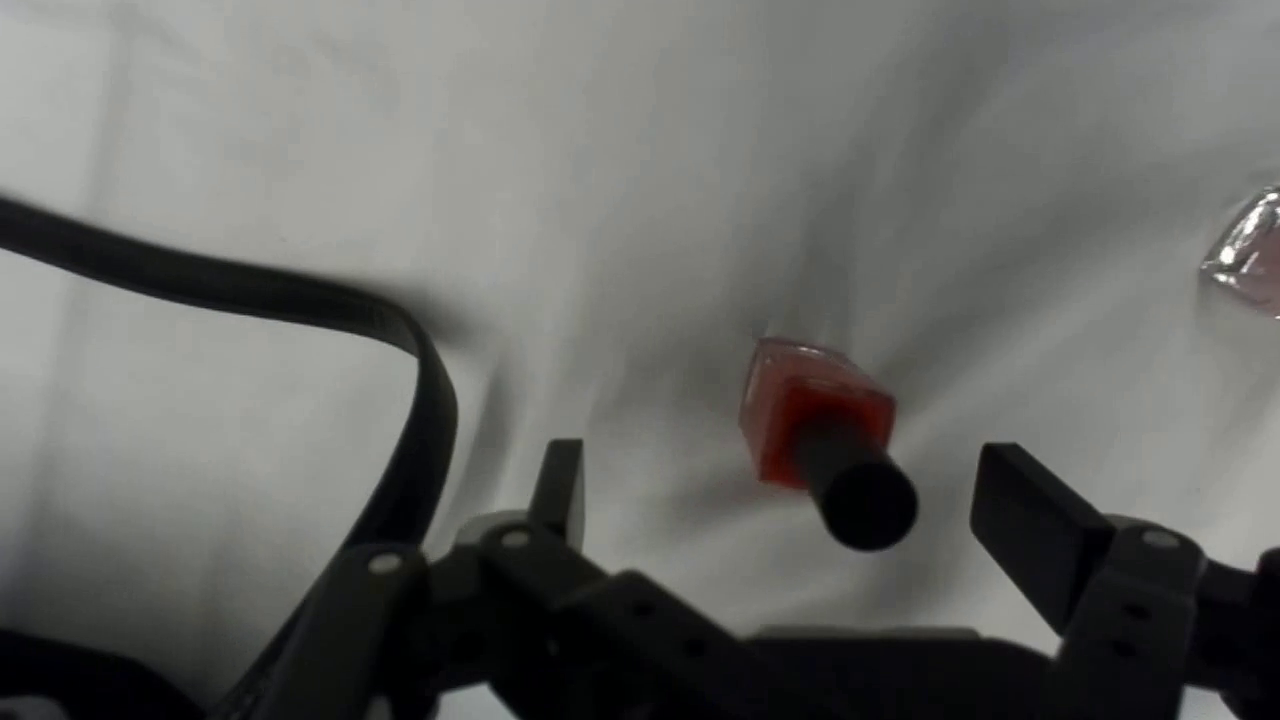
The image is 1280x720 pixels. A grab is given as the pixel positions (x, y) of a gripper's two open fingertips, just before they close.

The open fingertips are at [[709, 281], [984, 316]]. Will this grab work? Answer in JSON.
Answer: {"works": false, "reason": "misses"}

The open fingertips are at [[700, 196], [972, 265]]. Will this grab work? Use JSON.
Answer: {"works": false, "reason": "misses"}

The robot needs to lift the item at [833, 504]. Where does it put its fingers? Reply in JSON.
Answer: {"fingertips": [[744, 495], [915, 393]]}

